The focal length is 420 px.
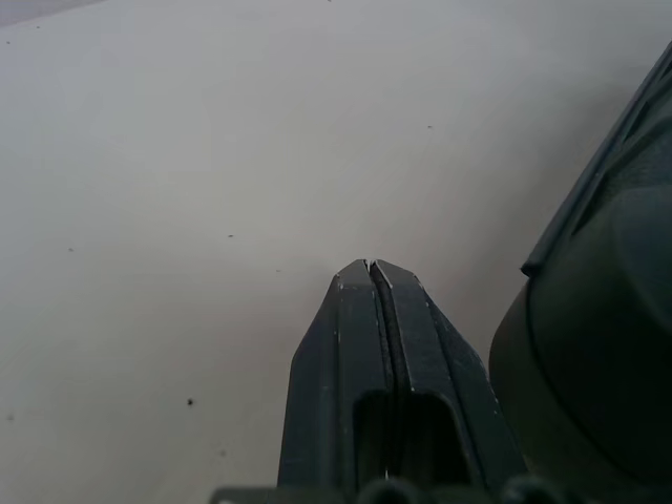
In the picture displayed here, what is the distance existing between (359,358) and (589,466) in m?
0.04

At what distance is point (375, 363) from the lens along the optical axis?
0.06 metres

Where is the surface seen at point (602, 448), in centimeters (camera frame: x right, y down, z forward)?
(4.4, 3.2, 6.8)

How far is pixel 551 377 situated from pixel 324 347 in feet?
0.14

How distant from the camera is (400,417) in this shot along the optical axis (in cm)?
6.2

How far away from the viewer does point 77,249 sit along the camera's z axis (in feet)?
0.38

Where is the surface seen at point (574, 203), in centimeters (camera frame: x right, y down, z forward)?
(5.2, -1.1, 9.1)

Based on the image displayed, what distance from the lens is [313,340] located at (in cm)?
6.9

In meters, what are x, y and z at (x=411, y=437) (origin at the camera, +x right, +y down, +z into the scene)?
(0.011, 0.028, 0.063)

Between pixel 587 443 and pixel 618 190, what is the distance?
0.05m

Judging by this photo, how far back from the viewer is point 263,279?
0.11 meters

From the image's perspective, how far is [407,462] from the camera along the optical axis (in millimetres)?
64

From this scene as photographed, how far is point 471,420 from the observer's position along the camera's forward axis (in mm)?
57

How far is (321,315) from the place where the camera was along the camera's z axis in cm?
7.3

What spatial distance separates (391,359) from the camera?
6.4 centimetres

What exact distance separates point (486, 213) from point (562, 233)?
0.05 metres
